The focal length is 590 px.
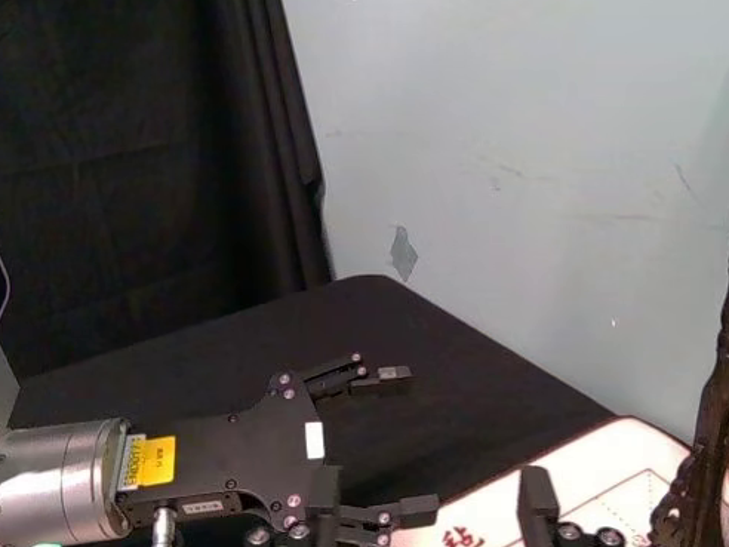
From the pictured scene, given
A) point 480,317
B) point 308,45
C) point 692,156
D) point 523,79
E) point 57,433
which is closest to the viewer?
point 57,433

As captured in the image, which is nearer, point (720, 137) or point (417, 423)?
point (720, 137)

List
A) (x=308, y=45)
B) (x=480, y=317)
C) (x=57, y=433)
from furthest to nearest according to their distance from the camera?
(x=308, y=45)
(x=480, y=317)
(x=57, y=433)

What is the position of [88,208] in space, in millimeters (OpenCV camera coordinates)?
(-361, -85, 793)

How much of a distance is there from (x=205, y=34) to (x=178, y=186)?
0.21 metres

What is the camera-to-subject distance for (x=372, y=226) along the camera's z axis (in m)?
0.78

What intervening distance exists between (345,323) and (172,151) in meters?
0.37

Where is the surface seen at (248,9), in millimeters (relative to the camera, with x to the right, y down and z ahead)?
(-155, -353, 810)

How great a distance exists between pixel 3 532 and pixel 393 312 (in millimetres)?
467

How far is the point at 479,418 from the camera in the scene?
47.5 cm

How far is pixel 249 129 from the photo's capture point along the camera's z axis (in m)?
0.84

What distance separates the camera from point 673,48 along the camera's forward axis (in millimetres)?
346

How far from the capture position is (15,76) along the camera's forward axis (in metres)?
0.72

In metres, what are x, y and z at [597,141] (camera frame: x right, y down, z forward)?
(0.168, -0.095, 0.414)

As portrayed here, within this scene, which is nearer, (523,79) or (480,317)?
(523,79)

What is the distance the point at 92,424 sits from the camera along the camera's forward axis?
282 mm

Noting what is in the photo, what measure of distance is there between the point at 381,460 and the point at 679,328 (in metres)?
0.24

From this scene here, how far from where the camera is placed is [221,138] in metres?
0.87

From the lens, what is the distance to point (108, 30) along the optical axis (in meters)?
0.77

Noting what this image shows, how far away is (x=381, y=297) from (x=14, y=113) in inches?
19.29

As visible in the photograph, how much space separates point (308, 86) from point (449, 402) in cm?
52.0

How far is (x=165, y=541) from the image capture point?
0.26 metres

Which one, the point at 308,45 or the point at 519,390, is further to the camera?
the point at 308,45
